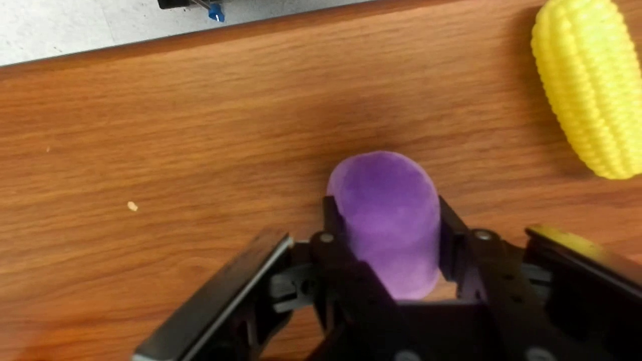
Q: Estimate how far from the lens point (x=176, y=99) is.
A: 17.5 cm
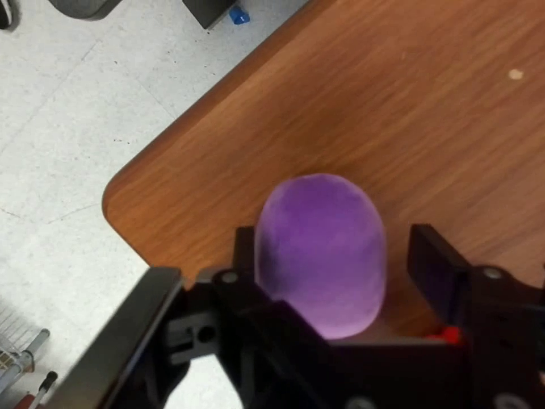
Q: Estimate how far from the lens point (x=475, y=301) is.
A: 10.7 cm
